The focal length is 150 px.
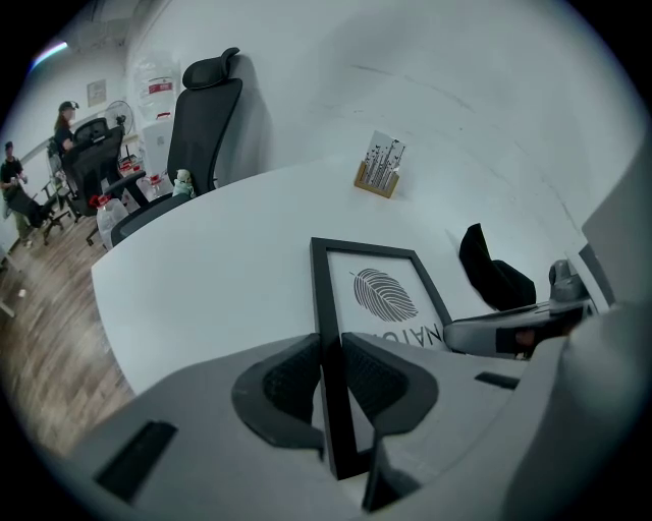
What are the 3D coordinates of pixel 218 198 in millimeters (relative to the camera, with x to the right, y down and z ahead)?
(-171, -95, 204)

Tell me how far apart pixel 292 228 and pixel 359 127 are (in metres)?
0.41

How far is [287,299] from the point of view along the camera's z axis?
0.14 m

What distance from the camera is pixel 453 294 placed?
203 millimetres

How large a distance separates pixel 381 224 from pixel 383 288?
0.526 feet

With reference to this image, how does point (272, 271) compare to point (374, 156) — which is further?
point (374, 156)

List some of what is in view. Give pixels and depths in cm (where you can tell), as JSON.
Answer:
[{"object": "small wooden card holder", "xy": [379, 166], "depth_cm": 34.8}, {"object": "black office chair", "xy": [199, 113]}]

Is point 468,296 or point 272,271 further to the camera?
point 468,296

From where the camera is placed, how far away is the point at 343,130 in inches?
15.46

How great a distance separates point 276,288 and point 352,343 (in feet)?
0.28

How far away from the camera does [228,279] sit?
133 millimetres

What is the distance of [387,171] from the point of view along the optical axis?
0.35 meters

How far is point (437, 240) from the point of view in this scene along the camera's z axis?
0.31m

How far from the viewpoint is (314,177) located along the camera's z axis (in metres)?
0.34

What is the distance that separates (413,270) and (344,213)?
5.84 inches

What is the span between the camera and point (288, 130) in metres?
0.46

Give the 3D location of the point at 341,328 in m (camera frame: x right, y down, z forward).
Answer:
(0.013, 0.061, 0.128)

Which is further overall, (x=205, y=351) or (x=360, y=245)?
(x=360, y=245)
